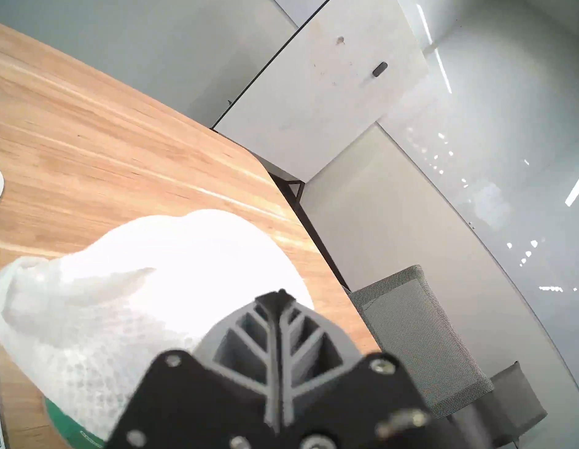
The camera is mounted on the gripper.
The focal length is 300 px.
Prompt: Distance to the surface at (332, 283) exceeds distance to the surface at (14, 163) by how much (m)? No need to be exact.
Response: 0.5

Prompt: How far would I have to move to get from the surface at (516, 268) to the surface at (324, 267) in a straight line (m)? No need to be exact.
Response: 2.0

Prompt: For this image, determine the depth of the surface at (360, 146). Use m. No need to be exact.
Response: 2.9

Prompt: Which one is more distant from the lens: the surface at (324, 267) or the surface at (516, 268)?
Response: surface at (516, 268)

Prompt: How far from the surface at (14, 163) is the surface at (491, 272) (m)? No need to be exact.
Response: 2.6

Prompt: depth from camera for the surface at (491, 272)
Use m. No need to be exact.
Response: 2.1

Prompt: How much distance separates the camera from the surface at (503, 178) (m)? No need to be exact.
Response: 2.2

